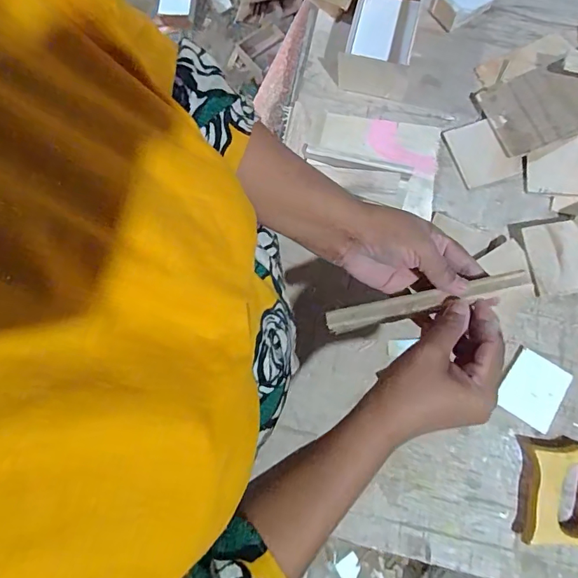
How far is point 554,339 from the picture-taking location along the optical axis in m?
0.508

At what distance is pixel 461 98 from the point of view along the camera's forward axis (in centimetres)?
55.9

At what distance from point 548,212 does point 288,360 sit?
0.389 m

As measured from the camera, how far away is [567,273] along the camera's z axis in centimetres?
49.9

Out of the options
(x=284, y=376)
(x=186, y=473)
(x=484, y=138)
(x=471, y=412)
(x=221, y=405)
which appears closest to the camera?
(x=186, y=473)

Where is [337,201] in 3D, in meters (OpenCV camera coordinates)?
(0.040, -0.073, 0.351)

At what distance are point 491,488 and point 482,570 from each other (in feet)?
0.256

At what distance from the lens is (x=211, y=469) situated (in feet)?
0.790

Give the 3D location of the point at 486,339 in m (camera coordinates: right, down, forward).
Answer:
(0.153, 0.037, 0.337)

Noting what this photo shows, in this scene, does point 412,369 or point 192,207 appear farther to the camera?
point 412,369

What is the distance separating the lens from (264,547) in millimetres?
313

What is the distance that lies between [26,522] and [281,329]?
0.749 ft

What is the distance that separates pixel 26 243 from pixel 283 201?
0.699 ft

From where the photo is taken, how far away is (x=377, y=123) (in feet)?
1.850

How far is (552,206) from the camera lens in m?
0.527

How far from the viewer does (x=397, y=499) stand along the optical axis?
505 millimetres

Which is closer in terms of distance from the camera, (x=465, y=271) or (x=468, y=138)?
(x=465, y=271)

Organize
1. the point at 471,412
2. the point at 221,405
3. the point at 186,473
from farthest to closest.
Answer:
the point at 471,412 > the point at 221,405 > the point at 186,473

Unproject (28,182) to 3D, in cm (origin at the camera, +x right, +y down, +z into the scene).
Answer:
(-9.8, -4.2, 16.9)

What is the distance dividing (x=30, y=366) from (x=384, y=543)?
45.4 centimetres

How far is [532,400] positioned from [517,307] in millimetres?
105

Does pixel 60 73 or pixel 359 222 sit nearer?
pixel 60 73

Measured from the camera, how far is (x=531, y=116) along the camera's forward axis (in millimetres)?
523
